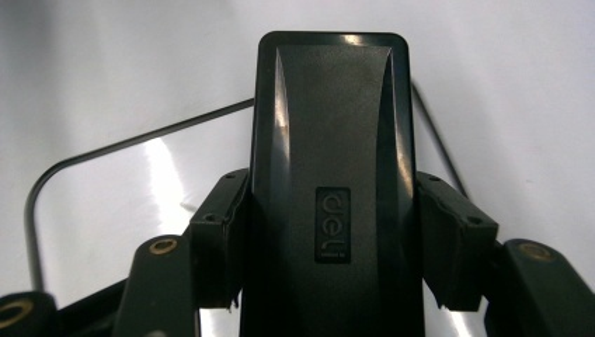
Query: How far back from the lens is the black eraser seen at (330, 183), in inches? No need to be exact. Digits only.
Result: 3
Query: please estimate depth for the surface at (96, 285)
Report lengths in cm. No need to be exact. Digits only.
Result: 11
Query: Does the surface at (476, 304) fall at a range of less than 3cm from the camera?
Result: no
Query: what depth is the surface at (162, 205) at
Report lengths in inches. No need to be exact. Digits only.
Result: 5
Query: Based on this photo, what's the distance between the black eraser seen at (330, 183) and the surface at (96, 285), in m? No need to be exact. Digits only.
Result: 0.10
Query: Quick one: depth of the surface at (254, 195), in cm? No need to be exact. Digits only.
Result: 8
